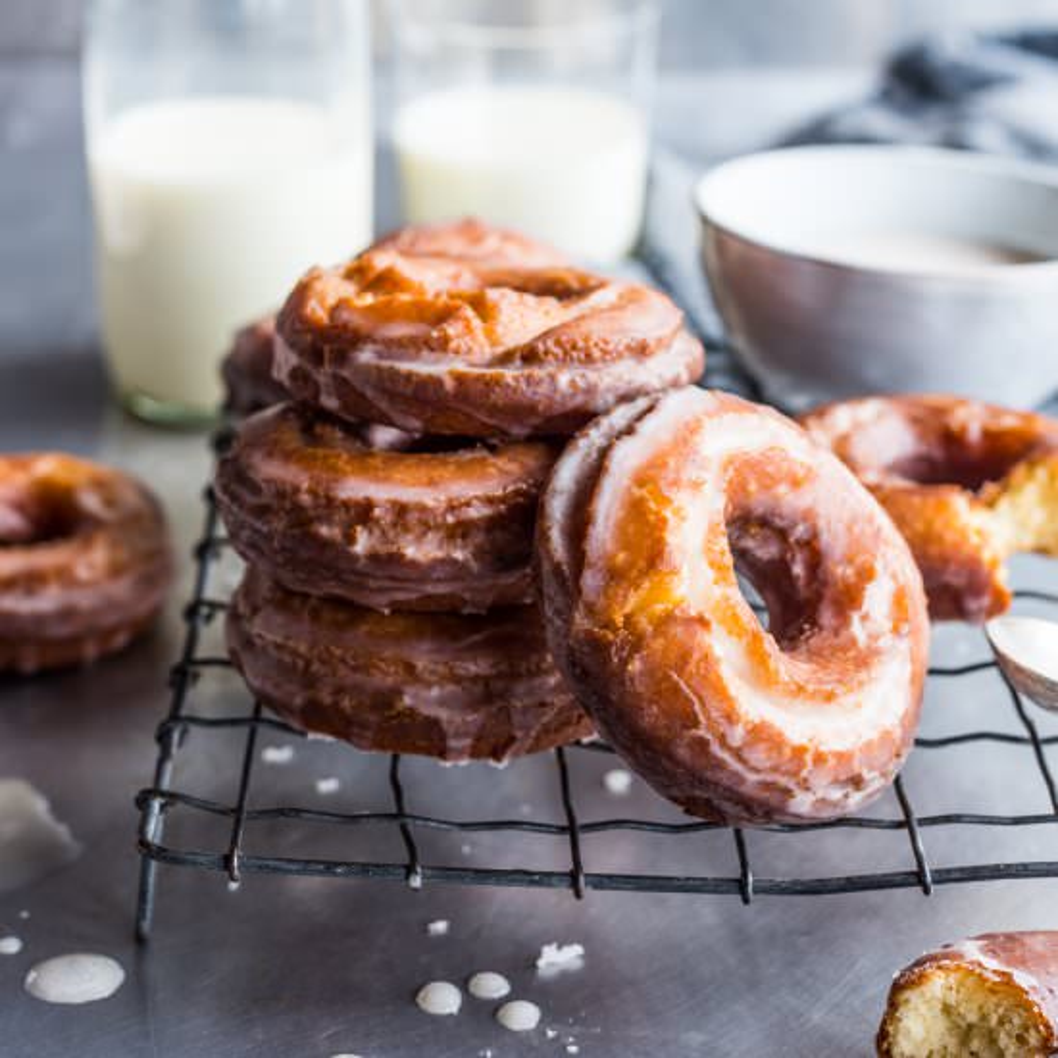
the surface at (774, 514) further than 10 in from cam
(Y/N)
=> Y
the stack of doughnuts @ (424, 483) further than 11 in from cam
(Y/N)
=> Y
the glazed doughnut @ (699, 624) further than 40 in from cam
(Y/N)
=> N
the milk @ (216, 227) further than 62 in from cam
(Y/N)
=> N
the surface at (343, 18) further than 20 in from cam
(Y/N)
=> Y
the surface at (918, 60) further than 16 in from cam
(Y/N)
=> Y
